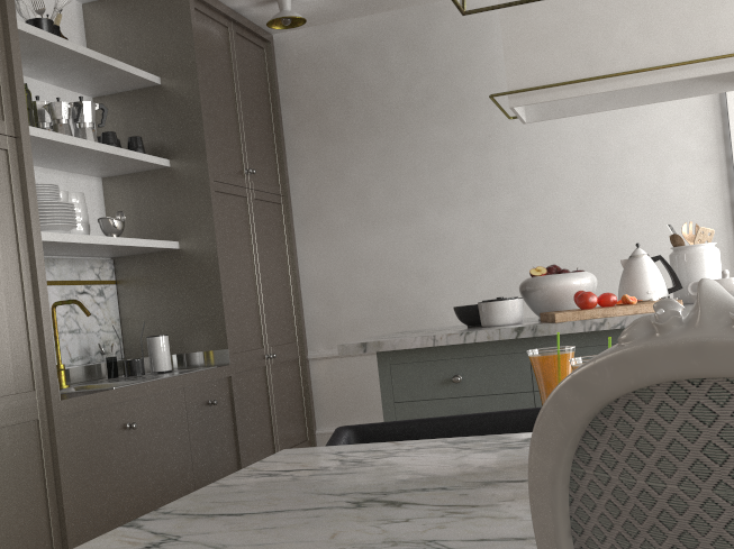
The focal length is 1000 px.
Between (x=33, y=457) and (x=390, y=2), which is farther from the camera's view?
(x=390, y=2)

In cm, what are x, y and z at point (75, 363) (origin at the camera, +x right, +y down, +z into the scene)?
(-123, 38, 418)

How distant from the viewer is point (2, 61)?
3116 millimetres

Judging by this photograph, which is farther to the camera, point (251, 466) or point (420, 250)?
point (420, 250)

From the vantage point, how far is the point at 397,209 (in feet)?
17.4

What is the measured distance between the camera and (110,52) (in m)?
4.59

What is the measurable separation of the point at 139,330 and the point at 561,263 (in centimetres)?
211

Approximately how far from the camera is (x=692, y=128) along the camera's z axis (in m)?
4.90

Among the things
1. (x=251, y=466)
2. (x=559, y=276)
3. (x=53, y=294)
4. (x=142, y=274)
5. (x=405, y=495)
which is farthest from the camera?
(x=142, y=274)

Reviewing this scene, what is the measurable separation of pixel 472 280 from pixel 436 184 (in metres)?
0.53

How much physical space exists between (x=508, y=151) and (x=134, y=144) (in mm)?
1904

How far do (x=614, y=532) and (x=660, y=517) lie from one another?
1.8 inches

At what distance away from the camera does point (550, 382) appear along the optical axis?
4.73 feet

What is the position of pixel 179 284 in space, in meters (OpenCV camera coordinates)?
(-0.85, 0.05, 4.49)

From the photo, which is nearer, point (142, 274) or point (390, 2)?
point (142, 274)

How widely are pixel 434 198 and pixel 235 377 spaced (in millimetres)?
1501

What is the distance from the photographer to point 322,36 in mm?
5420

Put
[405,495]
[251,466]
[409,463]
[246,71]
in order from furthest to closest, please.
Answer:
1. [246,71]
2. [251,466]
3. [409,463]
4. [405,495]

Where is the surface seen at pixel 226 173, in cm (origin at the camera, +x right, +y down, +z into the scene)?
(-66, -48, 473)

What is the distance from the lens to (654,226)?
4948 mm

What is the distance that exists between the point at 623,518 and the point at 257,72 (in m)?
4.94

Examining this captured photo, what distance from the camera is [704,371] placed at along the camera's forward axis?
0.46 metres

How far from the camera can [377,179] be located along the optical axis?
17.5 ft
